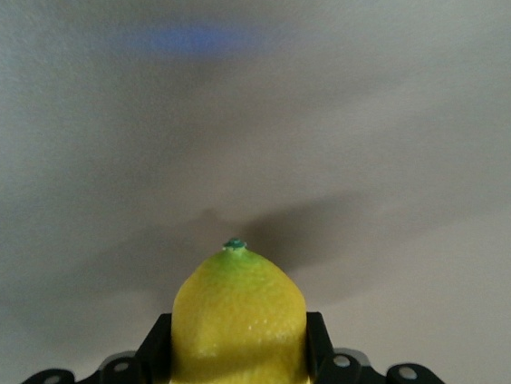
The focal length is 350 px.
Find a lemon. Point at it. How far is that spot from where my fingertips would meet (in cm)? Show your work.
Where the fingertips would meet: pixel (240, 326), depth ~ 16.4 cm
Lemon: pixel (238, 317), depth ~ 12.2 cm
Forward = object depth - fingertip depth = 12.2 - 16.4 = -4.2 cm
Right of the fingertips ~ 0.2 cm
Down from the fingertips ~ -1.8 cm
Total distance = sqrt(forward**2 + right**2 + down**2) = sqrt((-4.2)**2 + 0.2**2 + (-1.8)**2) = 4.6 cm
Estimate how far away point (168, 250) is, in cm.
18.5
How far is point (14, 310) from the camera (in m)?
0.202
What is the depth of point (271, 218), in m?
0.178
